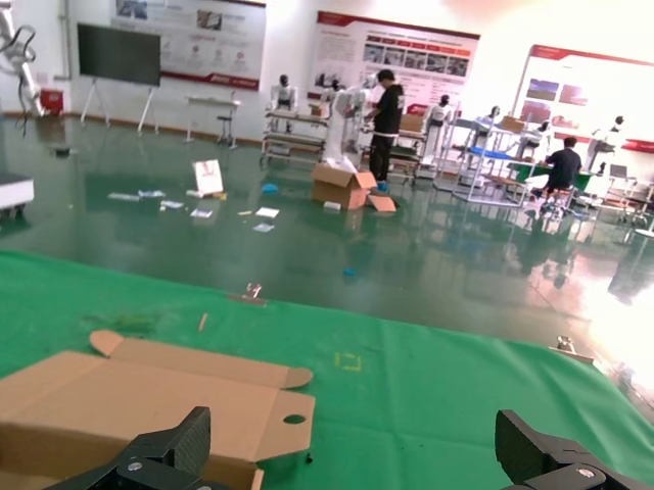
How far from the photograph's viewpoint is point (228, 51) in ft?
22.656

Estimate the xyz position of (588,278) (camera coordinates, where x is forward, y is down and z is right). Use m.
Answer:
(4.012, 0.311, 2.618)

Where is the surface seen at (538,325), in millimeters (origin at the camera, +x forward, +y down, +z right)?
(2885, 564, 1514)

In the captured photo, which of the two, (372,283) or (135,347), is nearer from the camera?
(135,347)

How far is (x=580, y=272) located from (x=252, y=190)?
146.40 inches

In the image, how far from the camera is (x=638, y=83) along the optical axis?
21.090 ft

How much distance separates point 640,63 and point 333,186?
584.8cm

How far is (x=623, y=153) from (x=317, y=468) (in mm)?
8178

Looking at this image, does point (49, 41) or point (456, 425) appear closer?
point (456, 425)

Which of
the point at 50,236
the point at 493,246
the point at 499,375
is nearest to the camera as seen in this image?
the point at 499,375

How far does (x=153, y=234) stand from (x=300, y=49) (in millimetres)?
5113

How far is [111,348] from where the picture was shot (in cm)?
53.6

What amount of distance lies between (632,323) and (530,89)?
4.786 meters

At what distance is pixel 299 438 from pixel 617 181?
7907 mm

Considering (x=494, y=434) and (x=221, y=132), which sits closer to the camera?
(x=494, y=434)

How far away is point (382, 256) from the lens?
11.659 feet

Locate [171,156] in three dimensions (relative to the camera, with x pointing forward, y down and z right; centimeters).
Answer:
(559.1, -127.4, -221.5)

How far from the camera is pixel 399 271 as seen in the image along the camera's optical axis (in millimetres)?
3322

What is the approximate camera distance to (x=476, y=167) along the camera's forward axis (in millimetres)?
6513

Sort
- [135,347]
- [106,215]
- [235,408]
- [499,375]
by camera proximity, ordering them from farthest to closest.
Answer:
[106,215] → [499,375] → [135,347] → [235,408]

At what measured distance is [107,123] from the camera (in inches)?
284.77

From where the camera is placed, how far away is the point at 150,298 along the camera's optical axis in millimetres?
679

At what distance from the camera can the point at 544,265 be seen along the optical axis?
4154mm
